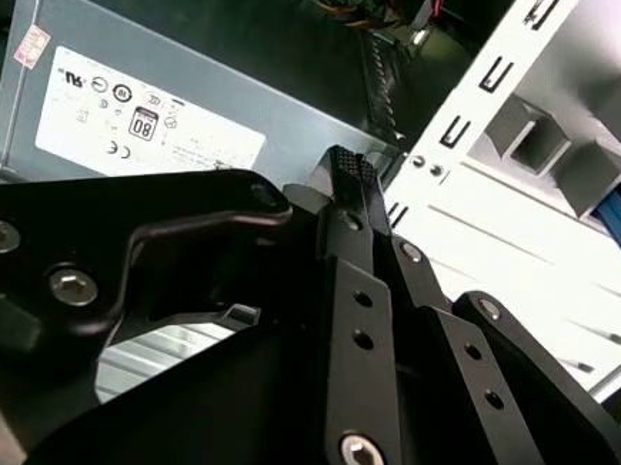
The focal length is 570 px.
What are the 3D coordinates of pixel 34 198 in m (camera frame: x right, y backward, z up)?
(-0.041, -0.083, 0.005)

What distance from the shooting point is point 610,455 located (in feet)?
0.291

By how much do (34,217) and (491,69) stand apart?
0.464 feet

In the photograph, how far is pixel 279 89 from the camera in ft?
0.645

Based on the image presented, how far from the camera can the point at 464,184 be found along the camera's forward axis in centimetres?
39.7

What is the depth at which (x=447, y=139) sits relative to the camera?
18.7 cm

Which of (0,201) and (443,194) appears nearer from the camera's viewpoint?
(0,201)

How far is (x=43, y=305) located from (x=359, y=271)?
0.174 feet

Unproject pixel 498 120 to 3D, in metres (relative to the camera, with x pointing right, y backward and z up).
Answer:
(0.118, -0.353, 0.070)

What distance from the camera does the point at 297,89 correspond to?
0.205m

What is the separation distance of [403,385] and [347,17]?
0.258 meters

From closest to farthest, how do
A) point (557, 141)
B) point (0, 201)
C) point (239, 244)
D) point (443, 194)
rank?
point (0, 201) < point (239, 244) < point (557, 141) < point (443, 194)

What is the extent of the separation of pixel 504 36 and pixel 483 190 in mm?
243

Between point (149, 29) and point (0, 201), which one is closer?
point (0, 201)

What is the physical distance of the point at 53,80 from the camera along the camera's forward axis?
19.5cm

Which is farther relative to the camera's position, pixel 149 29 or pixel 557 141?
pixel 557 141

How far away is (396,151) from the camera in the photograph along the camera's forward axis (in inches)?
8.11

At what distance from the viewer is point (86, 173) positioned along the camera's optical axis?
0.216 meters

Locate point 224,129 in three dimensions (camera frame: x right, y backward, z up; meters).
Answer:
(-0.031, -0.204, 0.038)

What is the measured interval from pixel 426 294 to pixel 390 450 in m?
0.051

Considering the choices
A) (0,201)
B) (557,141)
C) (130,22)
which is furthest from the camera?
(557,141)

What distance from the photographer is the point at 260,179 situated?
0.118 m
